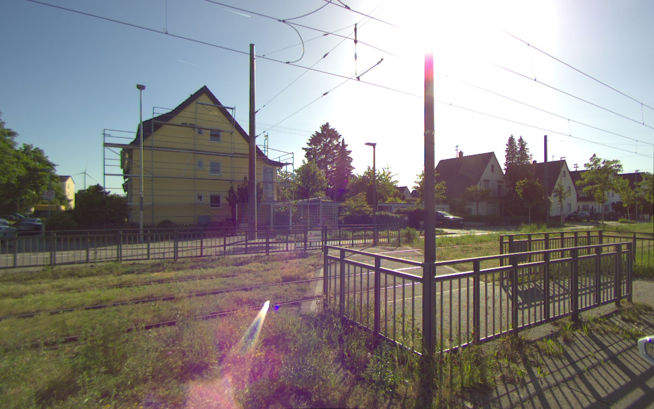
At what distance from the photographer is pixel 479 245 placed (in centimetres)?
1402

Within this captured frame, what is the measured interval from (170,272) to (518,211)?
45.0 meters

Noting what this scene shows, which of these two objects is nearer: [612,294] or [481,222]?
[612,294]

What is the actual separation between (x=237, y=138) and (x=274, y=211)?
299 inches

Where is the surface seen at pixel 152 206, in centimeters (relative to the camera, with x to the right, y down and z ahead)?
(-1394, -1, 2639)

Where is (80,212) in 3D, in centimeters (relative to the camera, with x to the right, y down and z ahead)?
(-1441, 32, 1942)

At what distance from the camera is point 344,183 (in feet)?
197

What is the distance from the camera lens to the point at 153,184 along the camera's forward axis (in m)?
26.5

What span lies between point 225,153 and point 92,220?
11.5 m

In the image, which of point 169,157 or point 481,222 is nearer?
point 169,157

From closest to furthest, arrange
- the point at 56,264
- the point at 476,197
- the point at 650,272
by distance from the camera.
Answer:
1. the point at 650,272
2. the point at 56,264
3. the point at 476,197

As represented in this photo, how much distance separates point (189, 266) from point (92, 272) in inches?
89.2

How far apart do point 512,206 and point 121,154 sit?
4425cm

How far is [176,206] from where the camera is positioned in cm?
2735

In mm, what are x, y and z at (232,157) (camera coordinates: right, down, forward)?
(-8613, -4240, 29735)

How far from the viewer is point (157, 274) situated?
838 cm

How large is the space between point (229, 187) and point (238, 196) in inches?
43.6

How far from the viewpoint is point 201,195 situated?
28.5 metres

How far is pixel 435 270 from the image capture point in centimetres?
317

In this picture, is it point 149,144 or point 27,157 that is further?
point 27,157

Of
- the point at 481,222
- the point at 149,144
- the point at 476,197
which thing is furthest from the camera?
the point at 476,197

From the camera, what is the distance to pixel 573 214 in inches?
2091

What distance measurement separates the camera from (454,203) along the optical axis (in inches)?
1645
